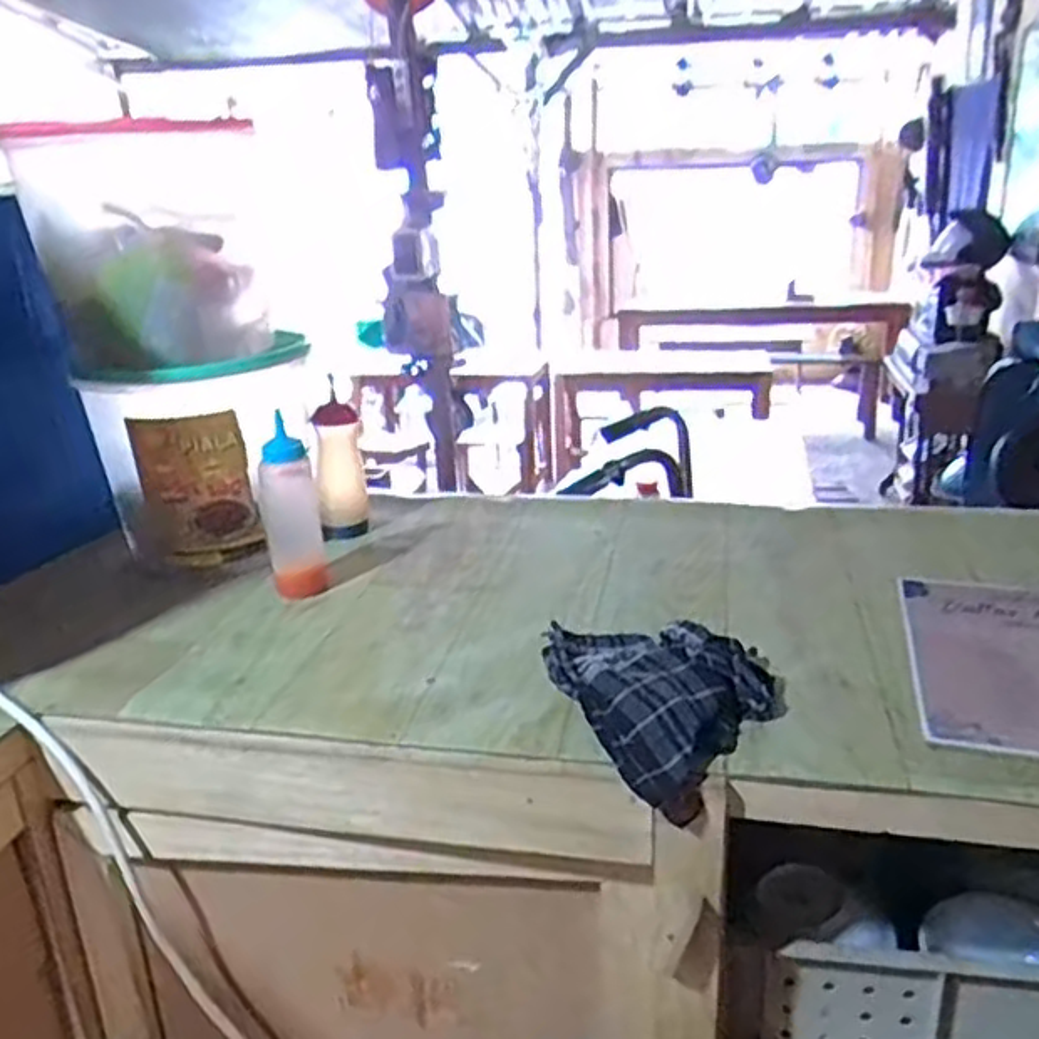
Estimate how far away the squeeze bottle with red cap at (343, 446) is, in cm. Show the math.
Opposite edges: (329, 374), (347, 539)
Actual size ≈ 19.8 cm
Size in pixels = √((347 − 329)² + (539 − 374)²) = 166 px
Focal length ≈ 940 px
Distance from the camera = focal length × actual size ÷ size in pixels = 940 × 19.8 ÷ 166 = 112.1 cm
